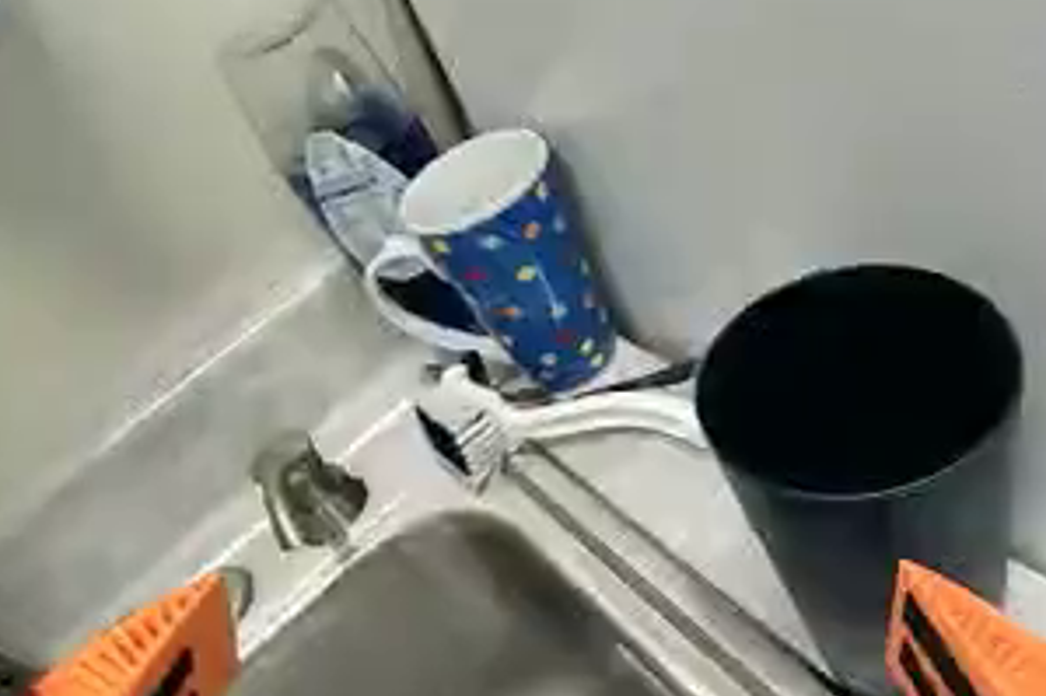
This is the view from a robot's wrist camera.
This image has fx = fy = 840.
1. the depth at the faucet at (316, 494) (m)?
approx. 0.515 m
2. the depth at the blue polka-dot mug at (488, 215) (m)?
approx. 0.426 m
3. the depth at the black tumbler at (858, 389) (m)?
approx. 0.301 m
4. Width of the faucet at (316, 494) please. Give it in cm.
approx. 6.5 cm
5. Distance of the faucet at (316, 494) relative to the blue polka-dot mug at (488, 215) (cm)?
approx. 21.0 cm
